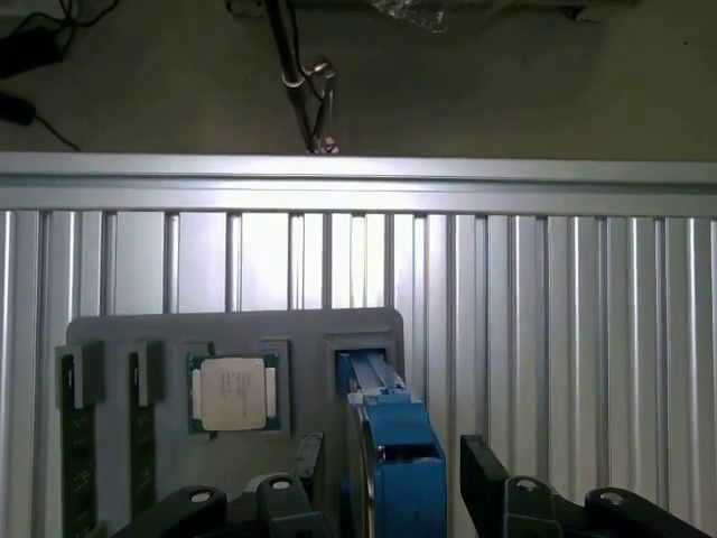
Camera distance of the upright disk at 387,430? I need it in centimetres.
It's roughly 12.2 cm from the lens.
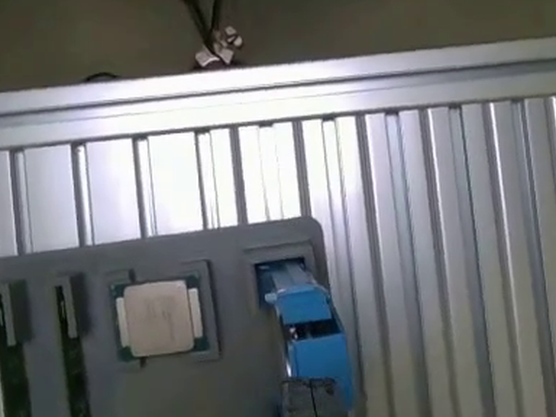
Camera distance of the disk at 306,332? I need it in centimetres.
It's roughly 19.9 cm from the lens.
